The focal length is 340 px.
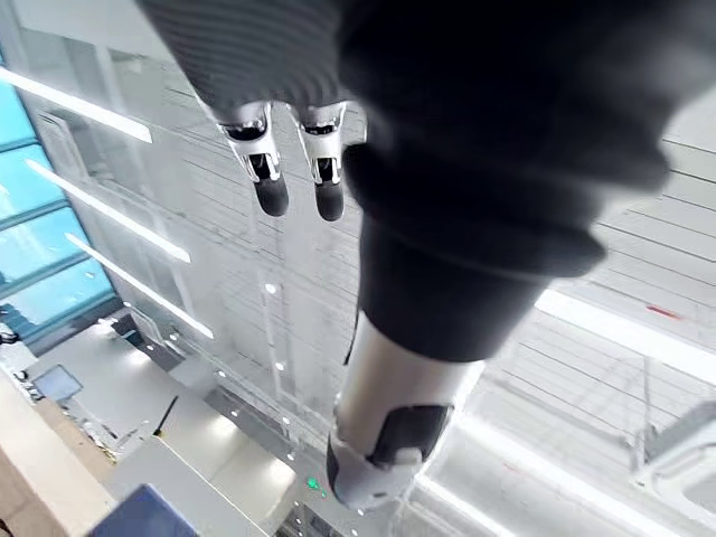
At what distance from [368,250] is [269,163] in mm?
91

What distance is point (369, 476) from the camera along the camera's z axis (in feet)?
0.240

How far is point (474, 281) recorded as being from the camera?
52 millimetres

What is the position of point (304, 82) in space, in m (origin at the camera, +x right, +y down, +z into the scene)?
(-0.011, -0.034, 0.058)

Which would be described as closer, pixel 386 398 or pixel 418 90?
pixel 418 90

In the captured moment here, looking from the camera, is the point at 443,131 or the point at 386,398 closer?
the point at 443,131

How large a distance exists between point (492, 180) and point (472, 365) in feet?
0.114

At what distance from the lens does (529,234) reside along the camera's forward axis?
4.6 centimetres

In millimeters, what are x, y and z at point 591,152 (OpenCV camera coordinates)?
(27, -15, 40)

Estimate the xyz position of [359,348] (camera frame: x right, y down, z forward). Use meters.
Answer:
(-0.002, 0.014, 0.069)

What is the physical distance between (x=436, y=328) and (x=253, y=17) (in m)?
0.055

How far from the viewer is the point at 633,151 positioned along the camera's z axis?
1.63 inches

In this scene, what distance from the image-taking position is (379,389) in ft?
0.215

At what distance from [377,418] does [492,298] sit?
0.111 feet

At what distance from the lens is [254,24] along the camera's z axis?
1.98 inches

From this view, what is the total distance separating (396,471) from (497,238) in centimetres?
5.4

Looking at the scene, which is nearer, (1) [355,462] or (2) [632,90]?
(2) [632,90]

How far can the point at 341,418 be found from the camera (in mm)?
76

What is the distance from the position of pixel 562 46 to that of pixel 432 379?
0.168 feet

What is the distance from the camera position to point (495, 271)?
4.9 centimetres

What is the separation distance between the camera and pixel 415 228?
0.157ft
